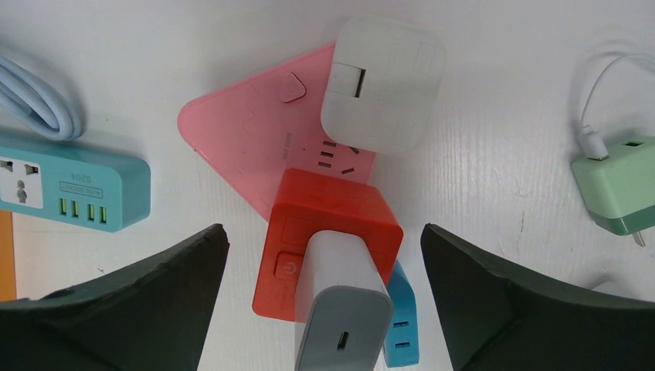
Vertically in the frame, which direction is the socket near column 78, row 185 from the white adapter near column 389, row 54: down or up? Down
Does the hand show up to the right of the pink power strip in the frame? Yes
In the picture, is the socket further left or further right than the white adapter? Left
